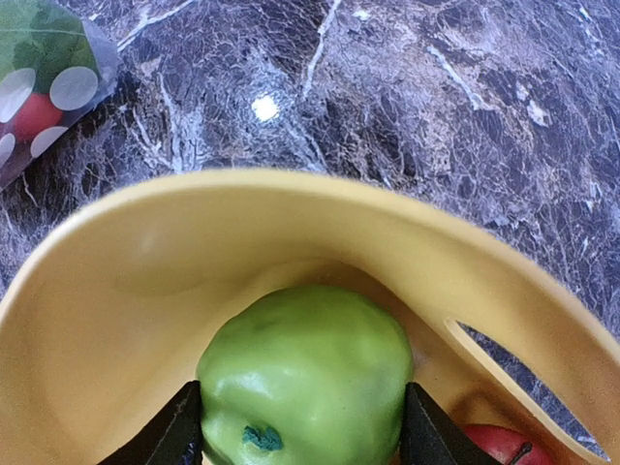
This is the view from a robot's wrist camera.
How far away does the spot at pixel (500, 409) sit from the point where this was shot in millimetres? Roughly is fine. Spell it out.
one hundred eighteen millimetres
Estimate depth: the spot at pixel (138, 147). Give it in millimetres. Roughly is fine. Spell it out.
one hundred sixty-five millimetres
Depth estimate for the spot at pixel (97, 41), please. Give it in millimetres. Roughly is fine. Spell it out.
one hundred forty millimetres
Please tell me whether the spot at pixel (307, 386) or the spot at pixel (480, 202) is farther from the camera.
the spot at pixel (480, 202)
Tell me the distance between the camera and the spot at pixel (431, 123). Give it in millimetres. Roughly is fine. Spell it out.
one hundred forty-six millimetres
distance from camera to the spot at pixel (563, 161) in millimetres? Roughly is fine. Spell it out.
one hundred thirty-five millimetres
